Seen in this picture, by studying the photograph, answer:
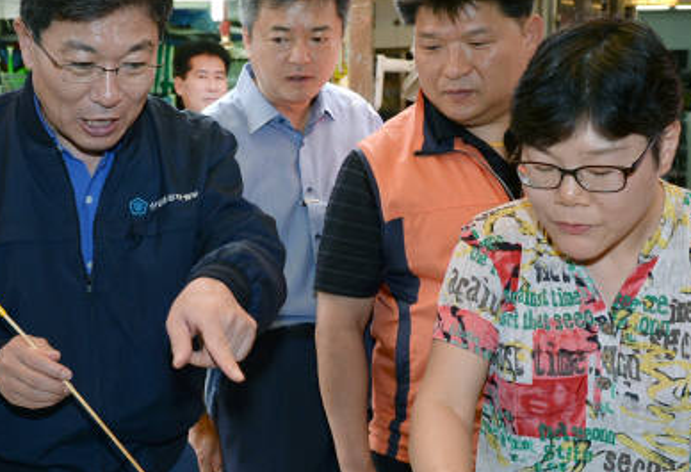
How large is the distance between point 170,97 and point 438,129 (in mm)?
4887

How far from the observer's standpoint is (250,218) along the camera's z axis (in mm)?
2108

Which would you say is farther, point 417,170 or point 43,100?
point 417,170

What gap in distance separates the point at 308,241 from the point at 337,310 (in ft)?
2.17

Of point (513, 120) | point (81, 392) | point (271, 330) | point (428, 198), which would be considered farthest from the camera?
point (271, 330)

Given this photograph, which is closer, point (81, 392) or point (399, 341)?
point (81, 392)

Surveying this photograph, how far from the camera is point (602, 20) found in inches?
65.2

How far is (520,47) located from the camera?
242 centimetres

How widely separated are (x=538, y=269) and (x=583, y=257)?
0.35ft

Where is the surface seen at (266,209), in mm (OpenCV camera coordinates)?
(-225, -75, 3021)

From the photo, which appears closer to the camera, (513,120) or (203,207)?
(513,120)

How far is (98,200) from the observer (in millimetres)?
1991

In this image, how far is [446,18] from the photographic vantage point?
2378 mm

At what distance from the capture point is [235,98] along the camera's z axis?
312cm

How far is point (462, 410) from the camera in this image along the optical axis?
1732 millimetres

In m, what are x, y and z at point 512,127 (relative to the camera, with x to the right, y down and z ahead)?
(0.25, -0.16, 1.64)

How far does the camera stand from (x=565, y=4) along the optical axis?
21.9 ft

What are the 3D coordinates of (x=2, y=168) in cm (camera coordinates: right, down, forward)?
(-64, -13, 196)

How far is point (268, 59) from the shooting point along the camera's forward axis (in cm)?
304

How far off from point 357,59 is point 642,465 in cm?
347

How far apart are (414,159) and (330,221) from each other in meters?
0.23

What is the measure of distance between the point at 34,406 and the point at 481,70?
120 cm

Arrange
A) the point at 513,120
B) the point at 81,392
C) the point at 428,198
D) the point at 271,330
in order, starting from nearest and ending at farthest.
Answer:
the point at 513,120 < the point at 81,392 < the point at 428,198 < the point at 271,330
